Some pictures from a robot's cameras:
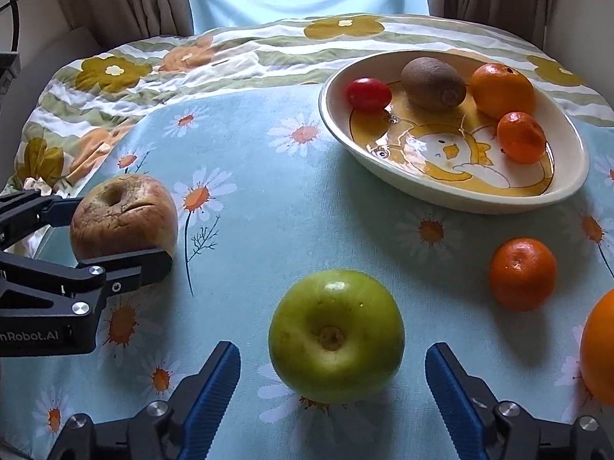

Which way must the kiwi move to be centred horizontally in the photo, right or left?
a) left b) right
a)
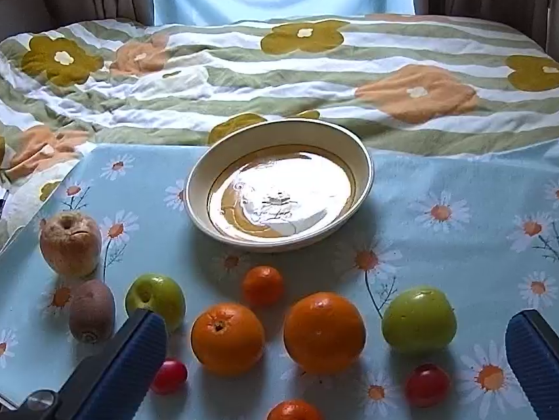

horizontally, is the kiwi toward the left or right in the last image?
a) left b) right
a)
